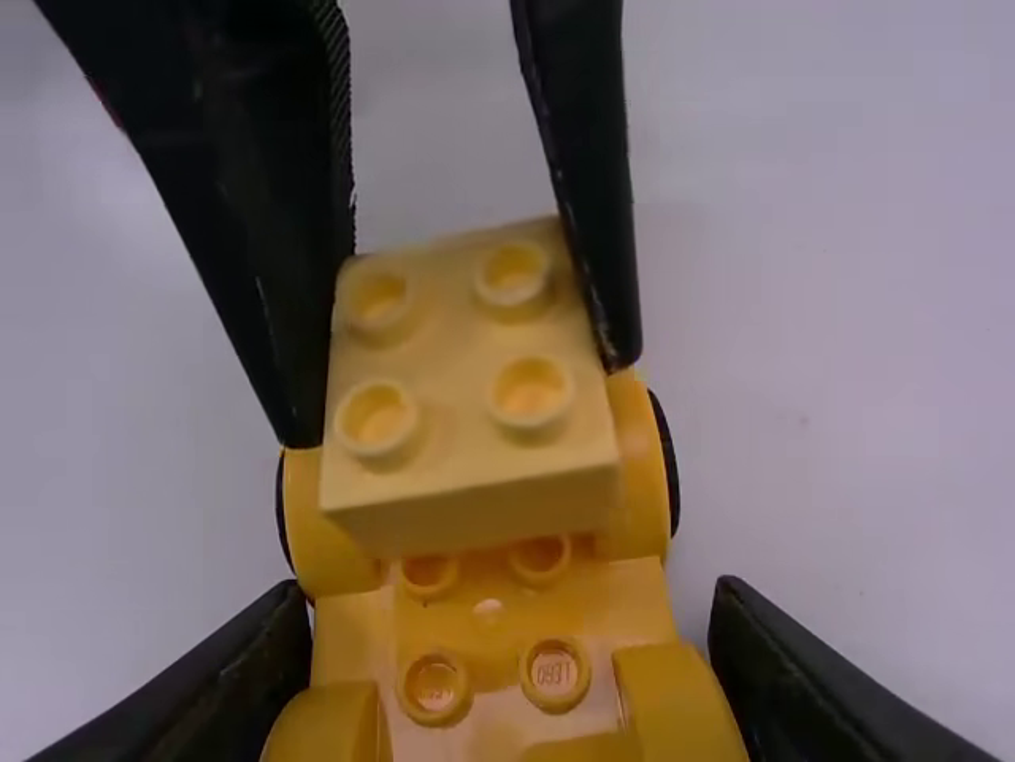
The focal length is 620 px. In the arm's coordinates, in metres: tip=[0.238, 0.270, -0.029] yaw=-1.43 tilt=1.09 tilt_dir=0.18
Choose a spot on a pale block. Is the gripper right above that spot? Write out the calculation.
Pale block: pixel (462, 357)
Where the gripper would land: (513, 616)
Offset right in the picture: about -0.003 m
Offset up in the picture: about 0.021 m
Picture right, in the arm's axes = (cos(yaw), sin(yaw)) = (cos(-1.43), sin(-1.43)) = (0.140, -0.990)
Picture up, in the arm's axes = (-sin(yaw), cos(yaw)) = (0.990, 0.140)
Move = offset right * picture right + offset up * picture up = -0.003 * (0.140, -0.990) + 0.021 * (0.990, 0.140) = (0.020, 0.006) m
Goal = tip + move = (0.238, 0.270) + (0.020, 0.006) = (0.258, 0.276) m
Length of the move = sqrt(0.020^2 + 0.006^2) = 0.021 m
Lined up (within 0.02 m)? 0.021 >= 0.02, so no
